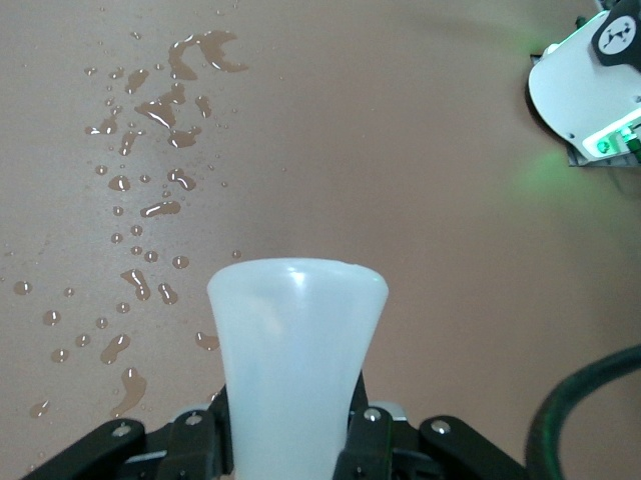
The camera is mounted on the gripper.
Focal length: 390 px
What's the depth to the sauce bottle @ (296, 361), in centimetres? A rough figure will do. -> ~12 centimetres
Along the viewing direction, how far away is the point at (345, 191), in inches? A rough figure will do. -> ~16 inches
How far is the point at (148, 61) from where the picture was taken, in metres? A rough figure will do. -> ~0.38 metres
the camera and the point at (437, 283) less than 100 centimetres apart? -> yes
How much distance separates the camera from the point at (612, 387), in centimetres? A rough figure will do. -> ~42 centimetres
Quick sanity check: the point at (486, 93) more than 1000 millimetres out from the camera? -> no
